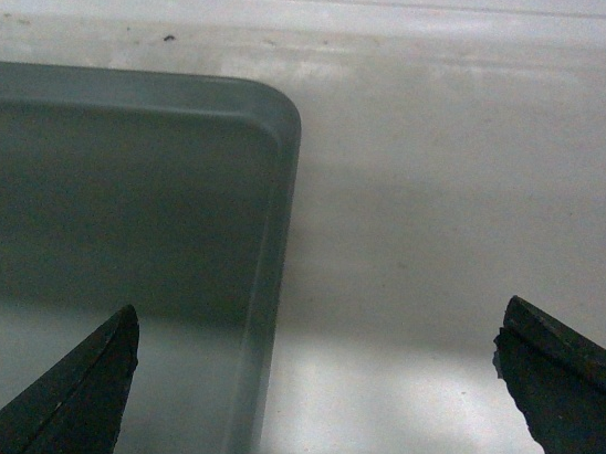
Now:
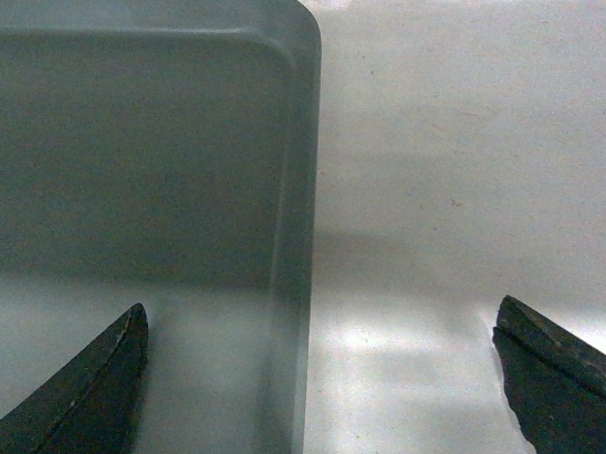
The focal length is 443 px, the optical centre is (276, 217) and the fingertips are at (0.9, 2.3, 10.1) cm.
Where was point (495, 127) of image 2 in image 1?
[441, 205]
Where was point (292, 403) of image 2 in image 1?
[253, 415]
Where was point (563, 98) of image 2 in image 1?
[497, 185]
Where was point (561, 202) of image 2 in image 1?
[486, 270]
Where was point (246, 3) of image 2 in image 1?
[243, 94]
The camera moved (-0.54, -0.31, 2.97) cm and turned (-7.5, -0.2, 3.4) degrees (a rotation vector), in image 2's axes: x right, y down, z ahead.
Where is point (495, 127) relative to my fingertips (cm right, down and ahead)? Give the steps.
In image 1: (441, 205)
Lens distortion: small
With the camera's turn undone = (441, 205) rotated by (7.5, 0.2, -3.4) degrees = (442, 136)
Parallax in x = 442 − 495 = -53 px
Pixels from centre = 442 − 276 = 166 px
Depth = (focal length × move right − pixels from centre × move ahead) / parallax = (443 × (-0.54) − 166 × 2.97) / (-53) = (-239.22 − 493.02) / (-53) = -732.24 / (-53) = 13.8 cm
Right of the camera = (x − centre x) × depth / focal length = (495 − 276) × 13.8 / 443 = 6.8 cm
Down from the camera = (y − centre y) × depth / focal length = (127 − 217) × 13.8 / 443 = -2.8 cm
Offset = (right, down, depth) − fingertips = (6.8, -2.8, 13.8) − (0.9, 2.3, 10.1) = (5.9, -5.1, 3.7) cm
Between the fingers? no
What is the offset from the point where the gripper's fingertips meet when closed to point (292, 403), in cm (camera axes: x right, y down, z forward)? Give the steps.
In image 1: (253, 415)
Lens distortion: small
With the camera's turn undone = (253, 415) rotated by (7.5, 0.2, -3.4) degrees = (265, 350)
Parallax in y = 350 − 403 = -53 px
Pixels from centre = 350 − 217 = 133 px
Depth = (focal length × move down − pixels from centre × move ahead) / parallax = (443 × (-0.31) − 133 × 2.97) / (-53) = (-137.33 − 395.01) / (-53) = -532.34 / (-53) = 10.0 cm
Right of the camera = (x − centre x) × depth / focal length = (292 − 276) × 10.0 / 443 = 0.4 cm
Down from the camera = (y − centre y) × depth / focal length = (403 − 217) × 10.0 / 443 = 4.2 cm
Offset = (right, down, depth) − fingertips = (0.4, 4.2, 10.0) − (0.9, 2.3, 10.1) = (-0.5, 1.9, -0.1) cm
Between the fingers? maybe
